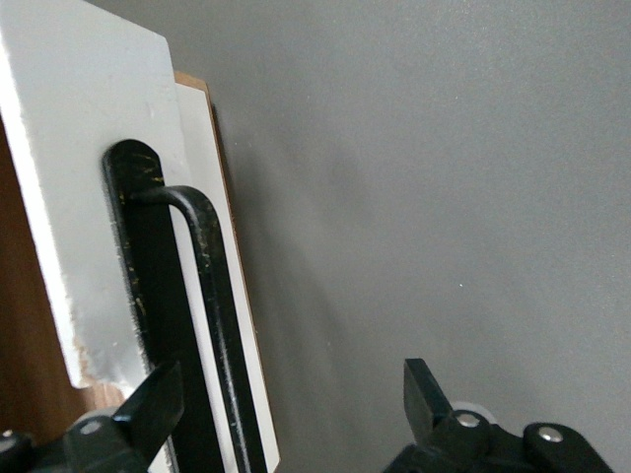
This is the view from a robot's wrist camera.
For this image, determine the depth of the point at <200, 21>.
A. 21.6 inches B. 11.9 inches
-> B. 11.9 inches
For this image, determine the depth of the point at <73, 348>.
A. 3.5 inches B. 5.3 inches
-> B. 5.3 inches
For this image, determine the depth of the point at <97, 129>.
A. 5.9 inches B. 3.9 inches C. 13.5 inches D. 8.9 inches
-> A. 5.9 inches
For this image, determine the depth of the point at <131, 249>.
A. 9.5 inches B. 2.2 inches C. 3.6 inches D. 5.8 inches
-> D. 5.8 inches
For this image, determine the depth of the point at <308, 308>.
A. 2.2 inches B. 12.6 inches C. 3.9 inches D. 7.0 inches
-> B. 12.6 inches
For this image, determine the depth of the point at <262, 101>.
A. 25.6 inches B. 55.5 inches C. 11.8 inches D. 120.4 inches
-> C. 11.8 inches
